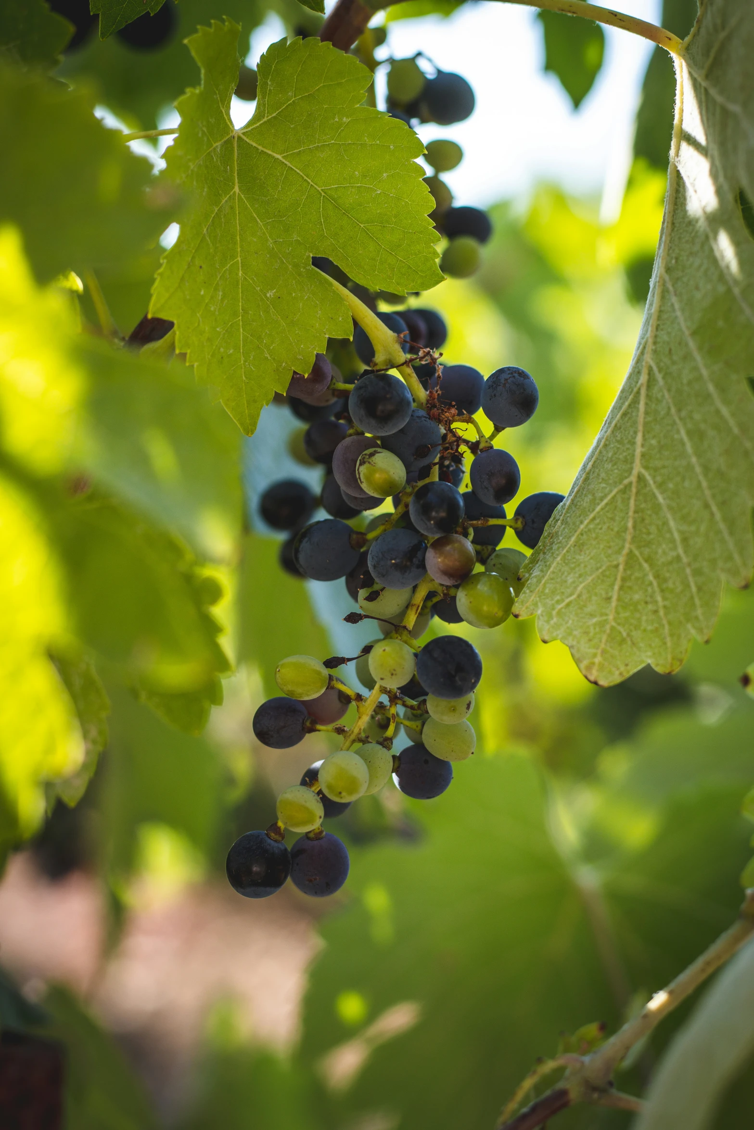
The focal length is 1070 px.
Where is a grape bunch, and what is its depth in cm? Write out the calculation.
Pixel: (390, 583)
Endpoints: (318, 895), (444, 325)
Size in the image = sqrt((444 - 318)**2 + (895 - 325)**2) = 584 px
Physical size ~ 14.0 cm
Distance from the camera = focal length * physical size / size in the image = 1070 * 14.0 / 584 = 25.7 cm
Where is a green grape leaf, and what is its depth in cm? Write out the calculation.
Pixel: (284, 214)
Endpoints: (243, 427), (318, 41)
Size in the image = sqrt((318 - 243)**2 + (427 - 41)**2) = 393 px
Physical size ~ 9.5 cm
Distance from the camera = focal length * physical size / size in the image = 1070 * 9.5 / 393 = 25.9 cm
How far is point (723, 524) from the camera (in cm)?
23.5
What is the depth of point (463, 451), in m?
0.259
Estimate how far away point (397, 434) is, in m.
0.255
